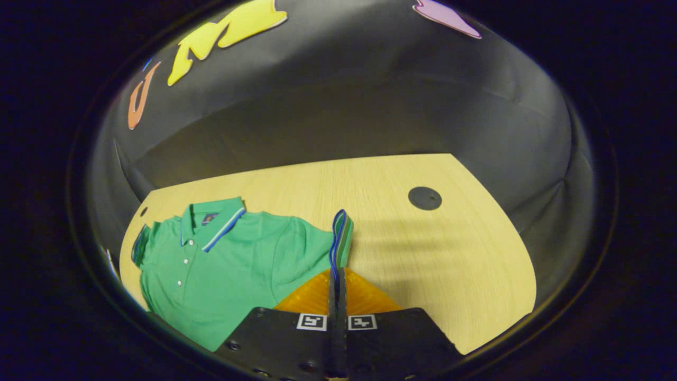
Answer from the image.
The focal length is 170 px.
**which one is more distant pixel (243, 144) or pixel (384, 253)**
pixel (243, 144)

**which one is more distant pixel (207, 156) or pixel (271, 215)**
pixel (207, 156)

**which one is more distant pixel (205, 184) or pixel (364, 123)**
pixel (205, 184)

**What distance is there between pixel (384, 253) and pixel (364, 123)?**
0.244 meters

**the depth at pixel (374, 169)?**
0.311 meters

